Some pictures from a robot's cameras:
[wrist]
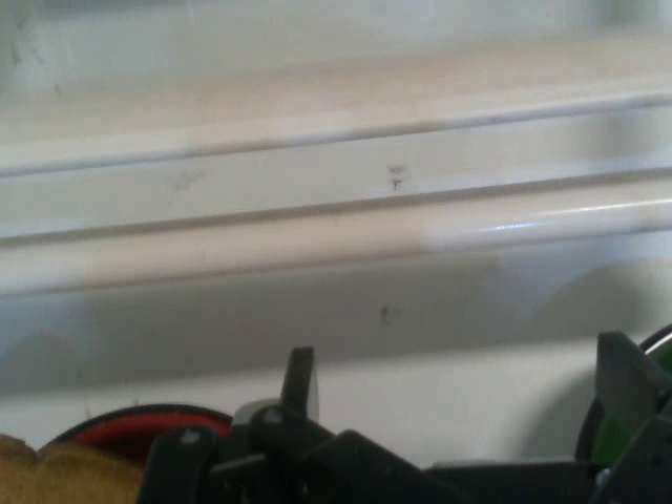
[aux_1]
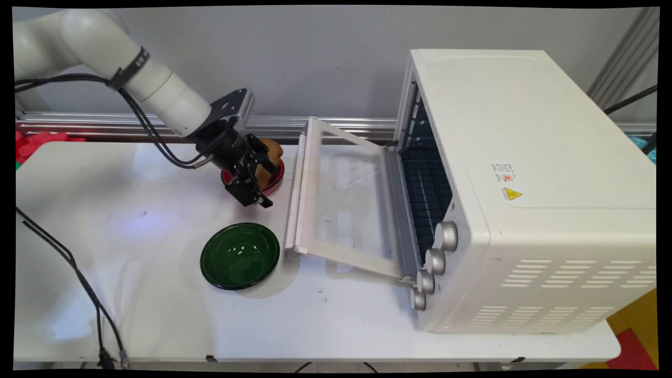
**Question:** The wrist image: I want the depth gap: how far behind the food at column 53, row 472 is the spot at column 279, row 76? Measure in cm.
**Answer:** 9.6 centimetres

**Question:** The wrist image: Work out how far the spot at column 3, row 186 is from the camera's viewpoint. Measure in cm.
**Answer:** 34.2 centimetres

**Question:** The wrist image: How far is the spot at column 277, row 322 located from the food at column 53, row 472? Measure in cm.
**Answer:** 11.9 centimetres

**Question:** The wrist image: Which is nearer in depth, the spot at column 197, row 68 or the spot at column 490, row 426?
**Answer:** The spot at column 490, row 426

